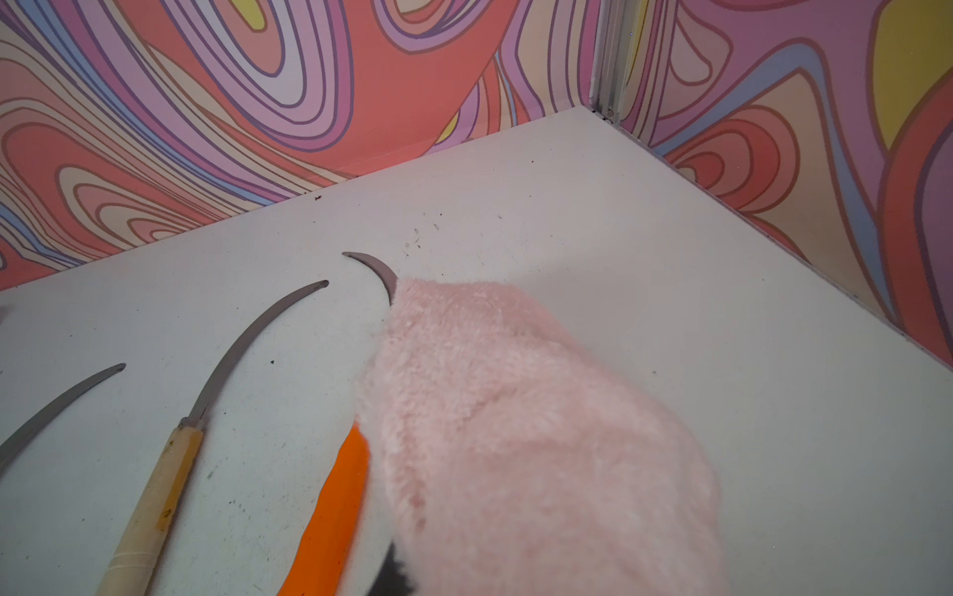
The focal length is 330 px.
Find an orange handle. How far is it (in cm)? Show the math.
Position in the image: (312, 578)
Edges: (315, 508), (356, 525)
Size in the image = sqrt((356 - 315)^2 + (525 - 508)^2) = 44 px
Real size: about 2.8 cm
Depth = focal length * real size / size in the image = 330 * 2.8 / 44 = 21.0 cm
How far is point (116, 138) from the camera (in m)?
0.42
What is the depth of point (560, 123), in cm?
49.9
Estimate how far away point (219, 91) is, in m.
0.42
